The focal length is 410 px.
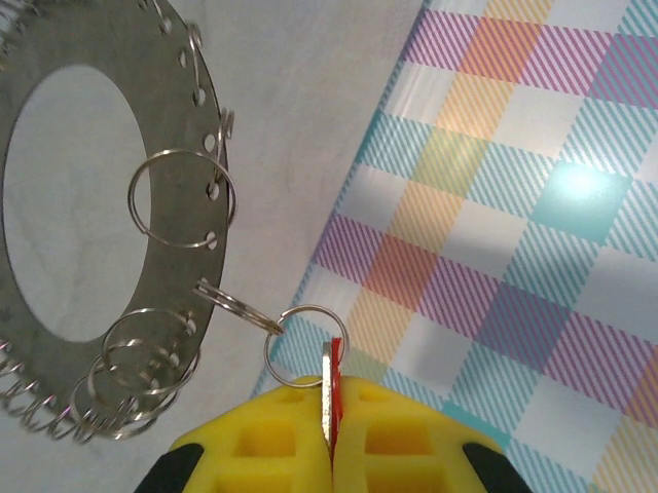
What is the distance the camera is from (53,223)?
0.931 feet

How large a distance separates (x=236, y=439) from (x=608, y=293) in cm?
55.3

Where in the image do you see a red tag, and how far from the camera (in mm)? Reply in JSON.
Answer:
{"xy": [335, 383], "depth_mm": 79}

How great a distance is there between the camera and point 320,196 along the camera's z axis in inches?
22.31

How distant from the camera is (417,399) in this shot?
1.845ft

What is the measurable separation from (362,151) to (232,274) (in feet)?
0.992

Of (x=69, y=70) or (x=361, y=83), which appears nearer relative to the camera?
(x=69, y=70)

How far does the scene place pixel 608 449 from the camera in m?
0.468

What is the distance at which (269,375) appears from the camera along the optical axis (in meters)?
0.660

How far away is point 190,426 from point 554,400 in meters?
0.462

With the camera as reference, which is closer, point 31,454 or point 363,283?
point 31,454

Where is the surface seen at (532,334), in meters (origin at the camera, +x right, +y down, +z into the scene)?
(0.267, 0.111, 0.515)

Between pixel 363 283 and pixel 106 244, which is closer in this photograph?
pixel 106 244

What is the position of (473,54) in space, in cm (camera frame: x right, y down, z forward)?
(22.0, -28.5, 59.0)

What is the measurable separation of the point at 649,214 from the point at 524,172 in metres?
0.148

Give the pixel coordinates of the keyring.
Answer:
(189, 327)

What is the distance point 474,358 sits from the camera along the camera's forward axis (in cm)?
53.9

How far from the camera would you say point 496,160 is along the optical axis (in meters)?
0.559

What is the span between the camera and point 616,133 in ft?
1.652
